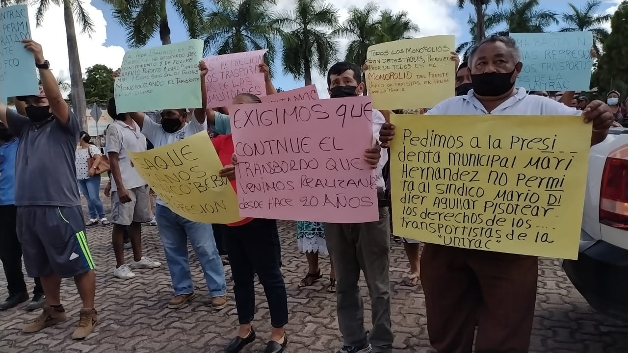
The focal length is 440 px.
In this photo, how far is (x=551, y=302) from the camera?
3781mm

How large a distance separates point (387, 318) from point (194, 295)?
7.67 feet

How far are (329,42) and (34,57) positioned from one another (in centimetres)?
3086

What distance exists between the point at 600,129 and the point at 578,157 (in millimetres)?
144

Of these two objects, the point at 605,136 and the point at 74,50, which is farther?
the point at 74,50

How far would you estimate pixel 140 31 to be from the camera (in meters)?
22.1

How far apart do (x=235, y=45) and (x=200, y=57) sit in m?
25.9

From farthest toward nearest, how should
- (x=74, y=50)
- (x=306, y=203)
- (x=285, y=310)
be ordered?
(x=74, y=50)
(x=285, y=310)
(x=306, y=203)

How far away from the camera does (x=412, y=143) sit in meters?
2.22

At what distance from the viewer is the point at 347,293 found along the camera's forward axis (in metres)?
2.90

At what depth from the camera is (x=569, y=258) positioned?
6.45 ft

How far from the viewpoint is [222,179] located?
2.85 metres

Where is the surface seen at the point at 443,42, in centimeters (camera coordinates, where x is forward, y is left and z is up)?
(406, -119, 123)

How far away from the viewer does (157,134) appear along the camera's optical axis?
411cm

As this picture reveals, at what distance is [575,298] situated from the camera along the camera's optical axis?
3824 mm

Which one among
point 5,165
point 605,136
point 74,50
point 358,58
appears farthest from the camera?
point 358,58

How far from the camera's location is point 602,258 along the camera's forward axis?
2.38 m

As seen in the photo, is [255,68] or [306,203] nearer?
[306,203]

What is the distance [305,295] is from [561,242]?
106 inches

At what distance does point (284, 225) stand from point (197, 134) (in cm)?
497

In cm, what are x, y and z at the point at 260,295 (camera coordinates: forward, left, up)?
(430, 52, -117)

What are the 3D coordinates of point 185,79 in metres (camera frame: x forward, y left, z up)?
(3.41, 0.99, 0.75)

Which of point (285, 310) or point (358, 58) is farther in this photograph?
point (358, 58)
